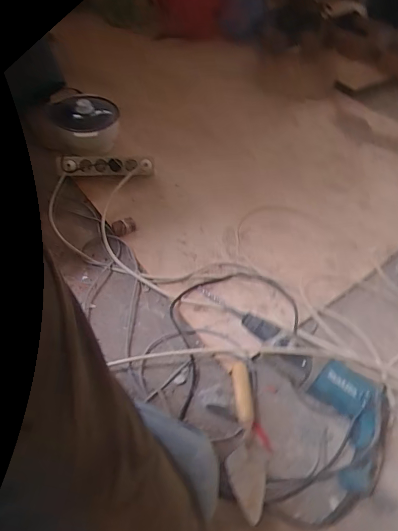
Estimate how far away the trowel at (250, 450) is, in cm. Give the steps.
Edges: (247, 369), (242, 512)
Real span across the line of sight ≈ 27.2 cm
Span in the image = √((247 − 242)² + (512 − 369)²) = 143 px
Focal length ≈ 390 px
Distance from the camera = focal length × real span / span in the image = 390 × 27.2 / 143 = 74.2 cm
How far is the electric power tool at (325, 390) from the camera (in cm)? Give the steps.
Edges: (252, 314), (364, 495)
Real span across the line of sight ≈ 44.1 cm
Span in the image = √((364 − 252)² + (495 − 314)²) = 213 px
Distance from the camera = focal length × real span / span in the image = 390 × 44.1 / 213 = 80.7 cm
